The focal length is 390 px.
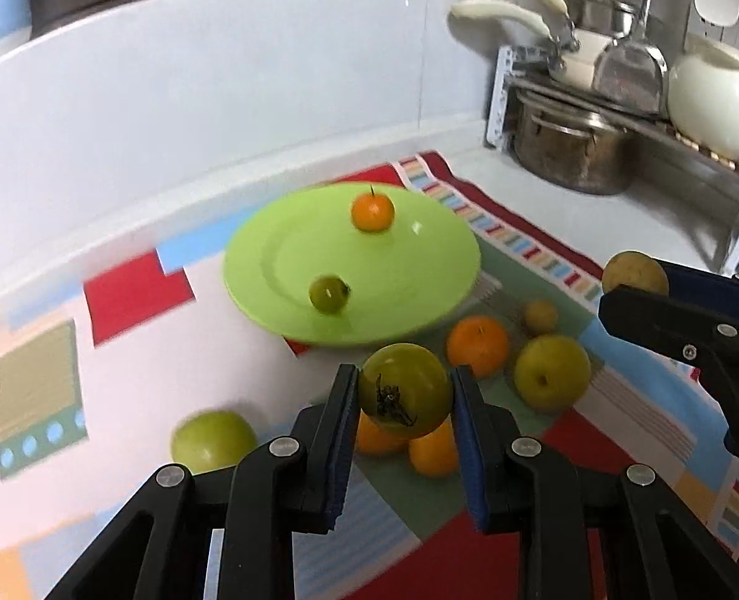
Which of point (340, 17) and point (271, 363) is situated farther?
point (340, 17)

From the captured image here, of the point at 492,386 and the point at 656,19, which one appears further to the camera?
the point at 656,19

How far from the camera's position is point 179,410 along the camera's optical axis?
0.763 feet

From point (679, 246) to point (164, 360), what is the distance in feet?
1.864

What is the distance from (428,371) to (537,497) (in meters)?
0.053

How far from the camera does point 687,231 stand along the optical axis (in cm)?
39.6

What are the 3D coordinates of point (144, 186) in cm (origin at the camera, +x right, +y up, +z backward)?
(-22.3, 10.6, -31.8)

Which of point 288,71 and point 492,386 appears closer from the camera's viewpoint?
point 492,386

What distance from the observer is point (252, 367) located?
0.261 m

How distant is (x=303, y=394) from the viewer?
0.806 feet

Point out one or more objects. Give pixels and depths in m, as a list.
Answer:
- patterned cloth (127, 347): 0.270 m
- green plate (409, 284): 0.312 m
- green tomato (406, 398): 0.107 m
- small green fruit (329, 294): 0.276 m

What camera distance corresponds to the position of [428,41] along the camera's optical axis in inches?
15.64

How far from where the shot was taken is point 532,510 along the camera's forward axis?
0.208 feet

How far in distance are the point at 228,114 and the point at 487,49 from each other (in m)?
0.379

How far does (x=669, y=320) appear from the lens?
0.305ft

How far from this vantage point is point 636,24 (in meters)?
0.285

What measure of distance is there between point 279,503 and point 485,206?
1.319 feet

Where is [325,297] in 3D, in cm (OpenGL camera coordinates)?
(-3.2, 0.2, -27.6)
